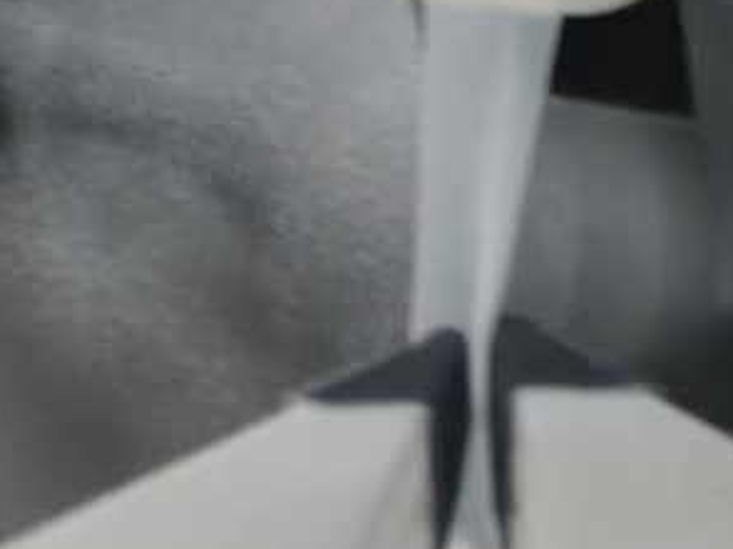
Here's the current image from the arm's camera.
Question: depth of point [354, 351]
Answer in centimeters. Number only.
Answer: 28.6

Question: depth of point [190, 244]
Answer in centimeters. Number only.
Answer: 31.8

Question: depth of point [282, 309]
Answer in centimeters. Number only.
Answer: 30.0

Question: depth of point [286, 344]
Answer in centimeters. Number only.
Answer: 30.4

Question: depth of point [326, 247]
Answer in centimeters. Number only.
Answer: 28.2

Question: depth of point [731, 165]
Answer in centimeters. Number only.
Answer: 15.4

